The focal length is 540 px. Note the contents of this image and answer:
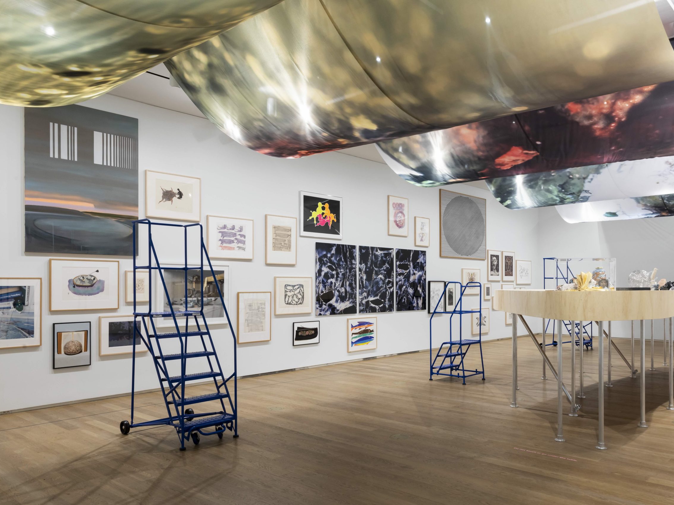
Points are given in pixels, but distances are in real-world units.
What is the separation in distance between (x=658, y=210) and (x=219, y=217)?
288 inches

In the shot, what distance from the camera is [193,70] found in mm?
3038

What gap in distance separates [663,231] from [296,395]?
10.2 m

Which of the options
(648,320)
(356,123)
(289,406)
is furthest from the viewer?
(648,320)

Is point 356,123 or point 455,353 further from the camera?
point 455,353

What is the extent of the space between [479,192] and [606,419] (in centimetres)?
792

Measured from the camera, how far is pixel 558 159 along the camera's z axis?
4395mm

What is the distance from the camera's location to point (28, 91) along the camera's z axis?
1733mm

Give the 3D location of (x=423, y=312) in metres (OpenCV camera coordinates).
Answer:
(1.69, 1.16, 10.54)

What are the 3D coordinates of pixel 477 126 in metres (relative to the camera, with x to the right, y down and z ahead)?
(1.13, -1.01, 4.33)

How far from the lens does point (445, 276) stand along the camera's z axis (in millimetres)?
11235

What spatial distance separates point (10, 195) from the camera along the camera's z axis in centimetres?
559

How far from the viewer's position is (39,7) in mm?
1285

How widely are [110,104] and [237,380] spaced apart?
12.5ft

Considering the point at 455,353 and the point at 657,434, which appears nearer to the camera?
the point at 657,434

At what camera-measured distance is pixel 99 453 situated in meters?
4.10

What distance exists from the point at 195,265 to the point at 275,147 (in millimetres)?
3981

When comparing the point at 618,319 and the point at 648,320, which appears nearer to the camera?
the point at 618,319

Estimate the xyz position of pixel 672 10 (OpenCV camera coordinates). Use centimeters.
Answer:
(151, -109, 242)

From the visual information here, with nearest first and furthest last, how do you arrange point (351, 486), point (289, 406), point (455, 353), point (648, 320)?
point (351, 486) < point (289, 406) < point (455, 353) < point (648, 320)

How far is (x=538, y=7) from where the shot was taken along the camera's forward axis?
1.95 metres

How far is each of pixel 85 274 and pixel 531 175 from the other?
5.37 metres

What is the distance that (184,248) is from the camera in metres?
5.89
